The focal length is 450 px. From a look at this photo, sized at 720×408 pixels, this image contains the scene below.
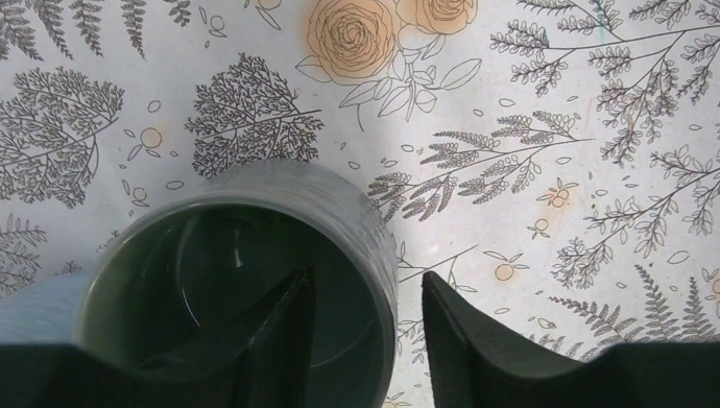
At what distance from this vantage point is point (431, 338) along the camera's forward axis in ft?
0.395

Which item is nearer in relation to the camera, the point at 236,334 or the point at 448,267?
the point at 236,334

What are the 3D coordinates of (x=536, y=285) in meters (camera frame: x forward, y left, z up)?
(0.207, -0.083, -0.038)

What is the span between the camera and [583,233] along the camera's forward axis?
204 millimetres

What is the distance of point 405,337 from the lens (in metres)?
0.212

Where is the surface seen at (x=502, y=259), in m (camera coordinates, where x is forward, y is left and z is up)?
(0.206, -0.066, -0.026)

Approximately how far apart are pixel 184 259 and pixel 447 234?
0.118 metres

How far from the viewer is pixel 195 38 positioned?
7.64 inches

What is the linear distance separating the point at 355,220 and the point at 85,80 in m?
0.136

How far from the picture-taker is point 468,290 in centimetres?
20.8

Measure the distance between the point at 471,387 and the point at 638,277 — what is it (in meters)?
0.176

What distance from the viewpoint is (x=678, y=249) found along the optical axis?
0.204 meters

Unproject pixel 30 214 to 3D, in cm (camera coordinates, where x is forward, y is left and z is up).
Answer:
(20.5, 14.9, -0.5)

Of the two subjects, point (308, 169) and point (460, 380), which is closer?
point (460, 380)

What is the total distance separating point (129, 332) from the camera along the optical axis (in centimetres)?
14.5

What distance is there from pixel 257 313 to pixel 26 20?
18.1 cm

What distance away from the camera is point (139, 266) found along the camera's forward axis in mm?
147

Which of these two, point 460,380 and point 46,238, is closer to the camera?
point 460,380

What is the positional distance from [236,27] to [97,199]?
0.099m

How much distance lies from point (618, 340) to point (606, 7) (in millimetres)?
153

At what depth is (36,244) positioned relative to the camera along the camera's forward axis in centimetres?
20.7
